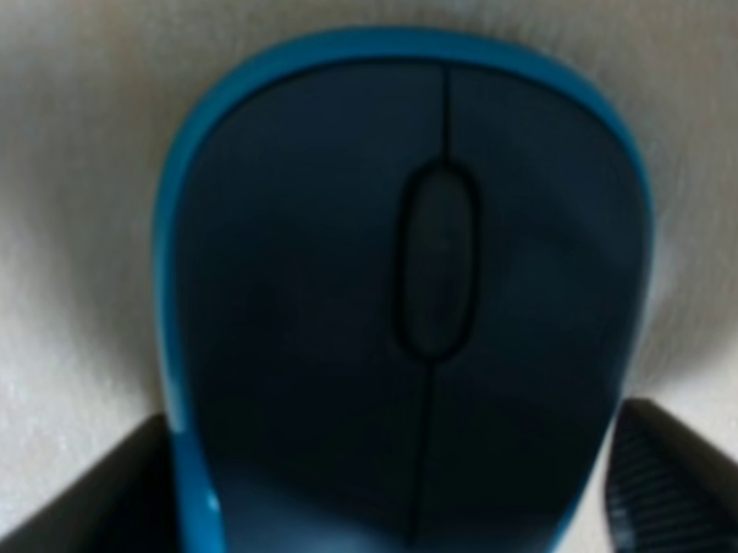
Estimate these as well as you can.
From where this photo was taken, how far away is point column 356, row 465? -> 8.8 centimetres
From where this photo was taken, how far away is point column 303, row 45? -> 8.2 centimetres
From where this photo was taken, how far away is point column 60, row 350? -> 10.9 centimetres
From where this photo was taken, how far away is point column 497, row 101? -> 8.3 centimetres
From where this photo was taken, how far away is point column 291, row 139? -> 8.0 centimetres
